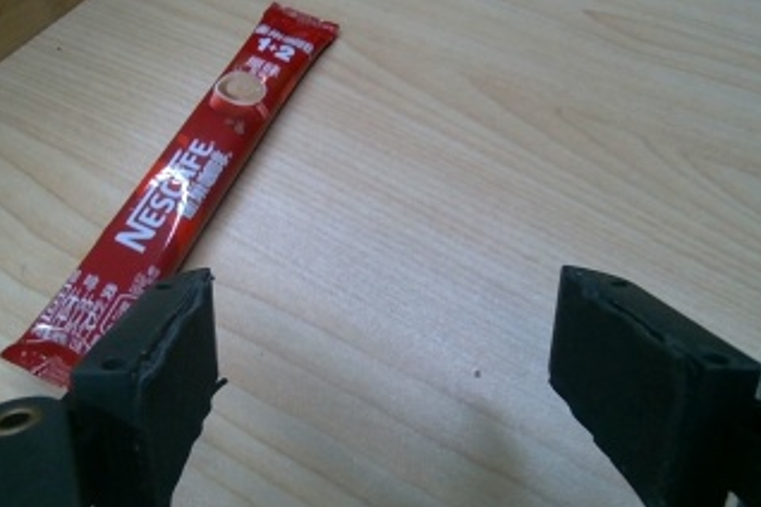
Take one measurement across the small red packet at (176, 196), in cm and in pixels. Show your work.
Real size: about 2.2 cm
Endpoints: (146, 173), (207, 220)
Apparent size = sqrt((207 - 146)^2 + (220 - 173)^2) = 77 px
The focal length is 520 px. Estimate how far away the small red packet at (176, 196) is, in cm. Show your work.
Distance = focal length * real size / apparent size = 520 * 2.2 / 77 = 14.9 cm
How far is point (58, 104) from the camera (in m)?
0.18
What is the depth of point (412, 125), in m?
0.17
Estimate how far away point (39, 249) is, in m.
0.15
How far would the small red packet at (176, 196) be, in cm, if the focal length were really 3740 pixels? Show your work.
Distance = focal length * real size / apparent size = 3740 * 2.2 / 77 = 106.9 cm
